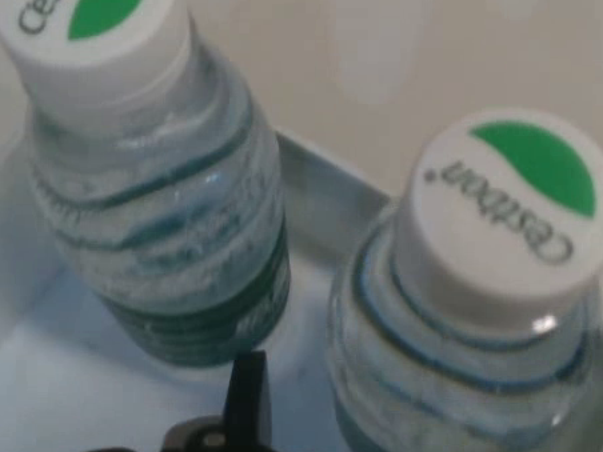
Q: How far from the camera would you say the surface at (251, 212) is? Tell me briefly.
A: About 7.7 inches.
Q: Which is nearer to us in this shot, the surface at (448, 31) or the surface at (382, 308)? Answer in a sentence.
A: The surface at (382, 308) sits closer.
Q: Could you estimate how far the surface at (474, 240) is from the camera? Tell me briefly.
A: Roughly 4.8 inches.
